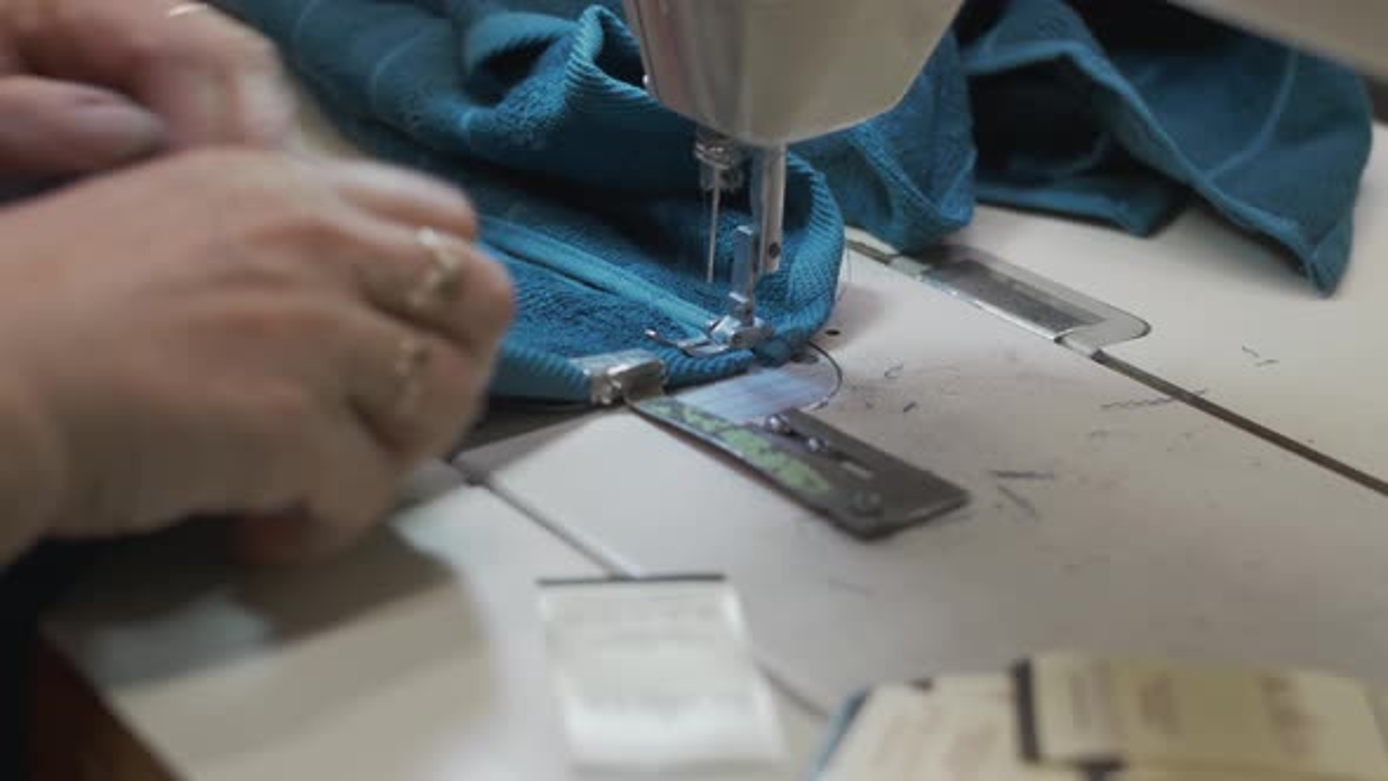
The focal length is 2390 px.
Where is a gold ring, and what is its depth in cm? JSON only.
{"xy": [436, 271], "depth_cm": 49.6}
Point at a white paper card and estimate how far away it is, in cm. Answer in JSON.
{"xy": [657, 676], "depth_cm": 48.6}
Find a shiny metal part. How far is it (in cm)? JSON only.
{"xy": [784, 450], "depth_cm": 57.4}
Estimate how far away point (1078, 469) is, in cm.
58.4
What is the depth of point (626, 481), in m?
0.56
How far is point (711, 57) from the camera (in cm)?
56.7
